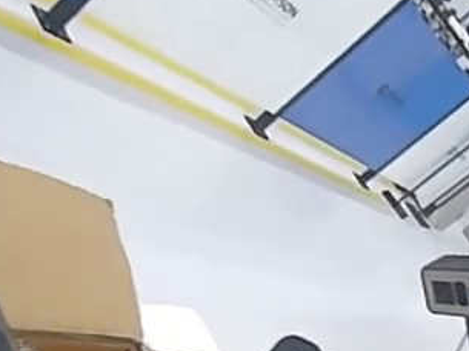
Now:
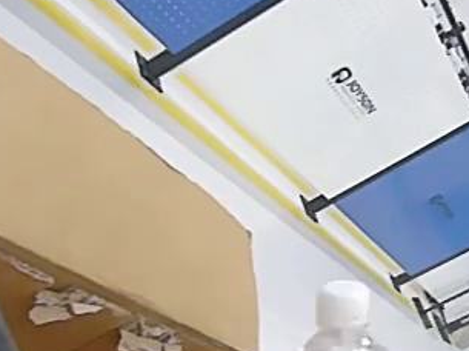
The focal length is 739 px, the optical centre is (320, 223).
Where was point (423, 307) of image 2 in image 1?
[395, 198]
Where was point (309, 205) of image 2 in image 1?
[256, 123]
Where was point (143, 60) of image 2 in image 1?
[42, 13]
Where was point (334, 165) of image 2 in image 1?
[272, 77]
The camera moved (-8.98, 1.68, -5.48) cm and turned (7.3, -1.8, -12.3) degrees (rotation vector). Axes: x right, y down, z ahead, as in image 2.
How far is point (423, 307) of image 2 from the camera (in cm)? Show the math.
Same point in image 1: (395, 198)
Lens distortion: small
Without the rotation = (395, 198) rotated by (-7.3, 1.8, 12.3) degrees = (412, 311)
Shift in x = 412 − 423 = -11 px
Pixels from centre = 412 − 320 = 92 px
Depth = (focal length × move right − pixels from centre × move ahead) ÷ shift = (739 × (-8.98) − 92 × (-5.48)) ÷ (-11) = (-6636.22 − (-504.16)) ÷ (-11) = -6132.06 ÷ (-11) = 557.5 cm
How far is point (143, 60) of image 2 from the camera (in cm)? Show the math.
Same point in image 1: (42, 13)
Lens distortion: too large to triangulate
Estimated depth ≈ 280.9 cm
